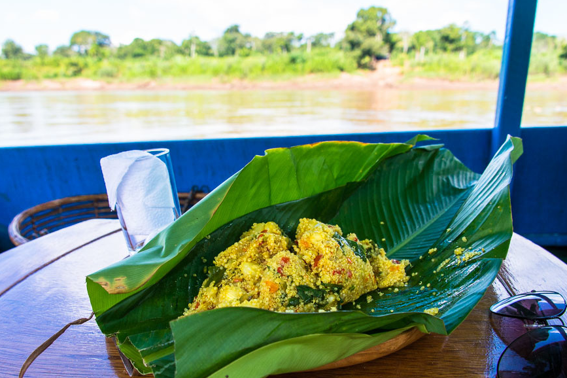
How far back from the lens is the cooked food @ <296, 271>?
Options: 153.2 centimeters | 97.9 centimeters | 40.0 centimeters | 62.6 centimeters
40.0 centimeters
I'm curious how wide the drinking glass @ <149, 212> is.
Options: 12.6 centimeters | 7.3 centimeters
7.3 centimeters
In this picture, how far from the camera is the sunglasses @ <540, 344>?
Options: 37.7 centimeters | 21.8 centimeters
37.7 centimeters
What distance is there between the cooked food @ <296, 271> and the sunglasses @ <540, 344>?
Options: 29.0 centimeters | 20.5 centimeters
20.5 centimeters
